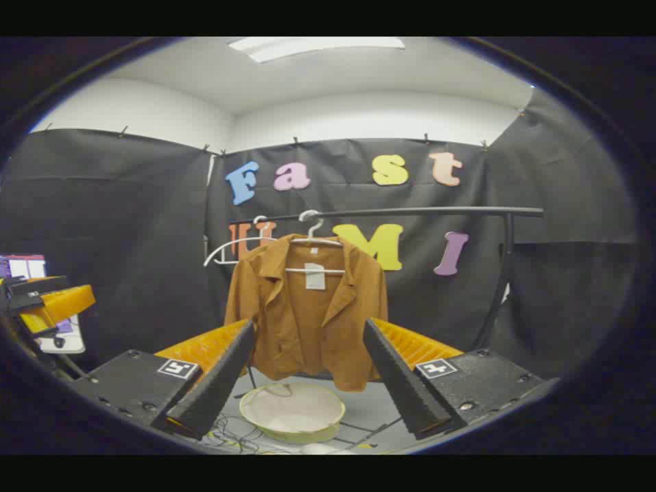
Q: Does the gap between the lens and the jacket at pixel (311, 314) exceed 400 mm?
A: yes
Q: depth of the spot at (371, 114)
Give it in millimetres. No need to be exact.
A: 1215 mm
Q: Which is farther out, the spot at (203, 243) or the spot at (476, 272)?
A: the spot at (203, 243)
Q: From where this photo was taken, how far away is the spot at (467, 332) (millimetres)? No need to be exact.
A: 992 mm
